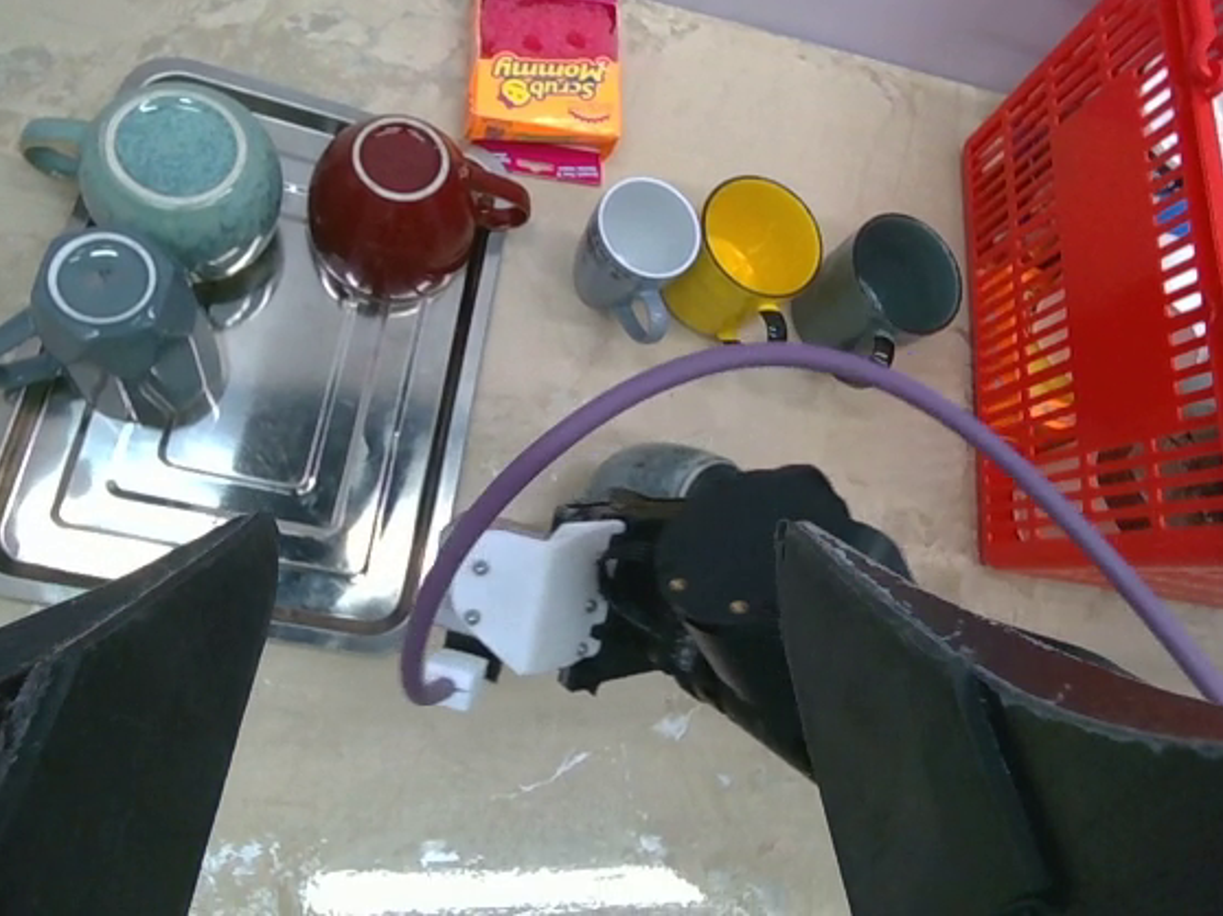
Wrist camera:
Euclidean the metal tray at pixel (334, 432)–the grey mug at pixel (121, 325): 15.4 centimetres
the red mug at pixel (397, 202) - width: 10.8 centimetres
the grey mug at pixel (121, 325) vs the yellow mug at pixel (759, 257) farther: the yellow mug
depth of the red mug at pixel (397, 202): 49.3 centimetres
